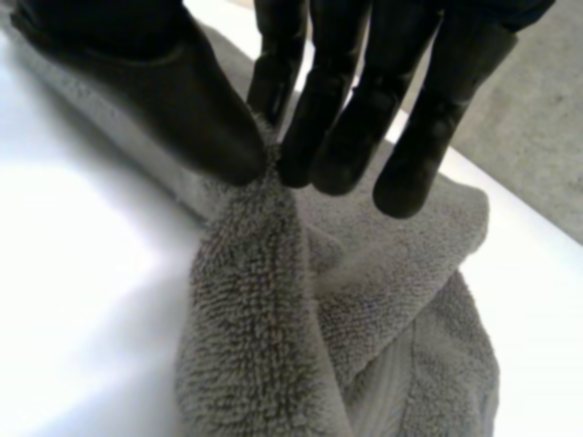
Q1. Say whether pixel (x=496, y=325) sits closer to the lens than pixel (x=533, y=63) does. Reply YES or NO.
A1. YES

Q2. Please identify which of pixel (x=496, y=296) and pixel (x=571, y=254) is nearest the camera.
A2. Pixel (x=496, y=296) is in front.

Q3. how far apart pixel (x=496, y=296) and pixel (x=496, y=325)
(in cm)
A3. 4.1 cm

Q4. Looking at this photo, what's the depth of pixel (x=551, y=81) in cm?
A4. The depth is 55.3 cm.

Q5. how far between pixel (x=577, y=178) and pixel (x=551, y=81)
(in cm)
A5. 15.7 cm

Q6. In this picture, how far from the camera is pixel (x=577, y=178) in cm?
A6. The depth is 54.8 cm.

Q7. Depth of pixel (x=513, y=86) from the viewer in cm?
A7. About 58.8 cm.

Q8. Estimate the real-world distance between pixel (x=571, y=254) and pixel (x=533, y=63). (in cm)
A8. They're about 30.4 cm apart.

